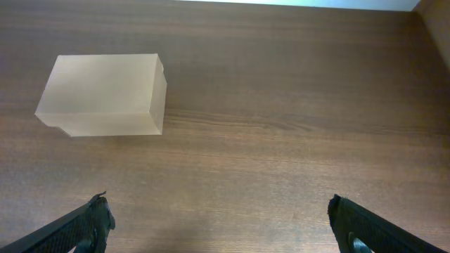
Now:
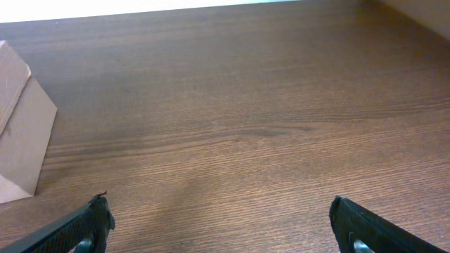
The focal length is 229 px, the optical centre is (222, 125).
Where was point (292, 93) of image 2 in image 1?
[309, 102]
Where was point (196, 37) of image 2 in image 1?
[256, 38]
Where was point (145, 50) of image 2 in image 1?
[219, 44]
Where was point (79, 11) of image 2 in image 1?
out of view
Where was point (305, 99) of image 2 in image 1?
[316, 109]
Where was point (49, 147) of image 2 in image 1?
[164, 108]
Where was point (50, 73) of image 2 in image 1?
[159, 53]
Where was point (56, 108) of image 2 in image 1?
[166, 84]
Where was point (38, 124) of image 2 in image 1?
[161, 95]
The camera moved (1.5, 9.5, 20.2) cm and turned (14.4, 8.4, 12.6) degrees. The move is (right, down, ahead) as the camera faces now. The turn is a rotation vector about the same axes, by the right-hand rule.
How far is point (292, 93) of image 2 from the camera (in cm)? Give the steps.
Same point in image 1: (309, 102)
Lens distortion: small
Corrected for the turn = (309, 102) rotated by (-14.4, -8.4, -12.6) degrees = (272, 145)
Disparity in y = 145 - 93 = 52 px
Pixels from centre = 145 - 125 = 20 px
Depth = (focal length · move down - pixels from centre · move ahead) / disparity = (229 · 9.5 - 20 · 20.2) / 52 = (2175.5 - 404) / 52 = 1771.5 / 52 = 34.1 cm
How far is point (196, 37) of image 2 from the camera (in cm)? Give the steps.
Same point in image 1: (256, 38)
Lens distortion: small
Corrected for the turn = (256, 38) rotated by (-14.4, -8.4, -12.6) degrees = (209, 98)
Disparity in y = 98 - 37 = 61 px
Pixels from centre = 98 - 125 = -27 px
Depth = (focal length · move down - pixels from centre · move ahead) / disparity = (229 · 9.5 - (-27) · 20.2) / 61 = (2175.5 - (-545.4)) / 61 = 2720.9 / 61 = 44.6 cm
